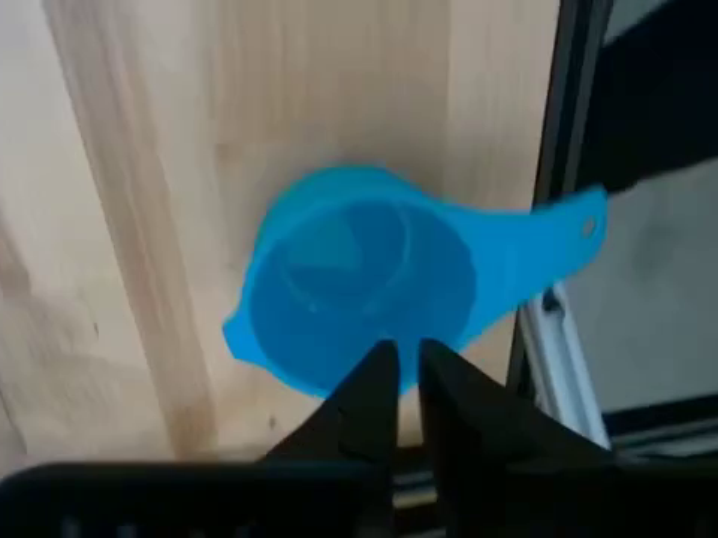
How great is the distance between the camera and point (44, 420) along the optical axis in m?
0.243

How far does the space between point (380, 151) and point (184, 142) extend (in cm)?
8.2

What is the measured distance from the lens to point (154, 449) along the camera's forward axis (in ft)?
0.868

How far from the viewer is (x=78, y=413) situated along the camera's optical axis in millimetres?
245

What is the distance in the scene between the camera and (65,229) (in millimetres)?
203

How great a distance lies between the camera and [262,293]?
0.662 ft

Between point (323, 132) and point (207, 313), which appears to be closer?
point (323, 132)

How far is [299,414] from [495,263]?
0.145 meters

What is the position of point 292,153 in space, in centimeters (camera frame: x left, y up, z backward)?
(2.8, 4.9, -20.7)

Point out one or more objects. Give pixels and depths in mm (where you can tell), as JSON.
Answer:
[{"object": "lighter blue measuring cup", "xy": [349, 284], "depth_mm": 243}, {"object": "handle", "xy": [564, 232]}]

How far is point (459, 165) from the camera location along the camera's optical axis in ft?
0.739

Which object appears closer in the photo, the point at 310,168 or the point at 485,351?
the point at 310,168

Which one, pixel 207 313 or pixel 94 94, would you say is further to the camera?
pixel 207 313

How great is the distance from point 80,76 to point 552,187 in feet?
0.691

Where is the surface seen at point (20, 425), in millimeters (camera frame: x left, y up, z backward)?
(169, -78, -241)

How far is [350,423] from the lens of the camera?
64 millimetres

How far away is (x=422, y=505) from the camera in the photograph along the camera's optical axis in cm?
34.4

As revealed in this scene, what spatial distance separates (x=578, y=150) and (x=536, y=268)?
0.068 m
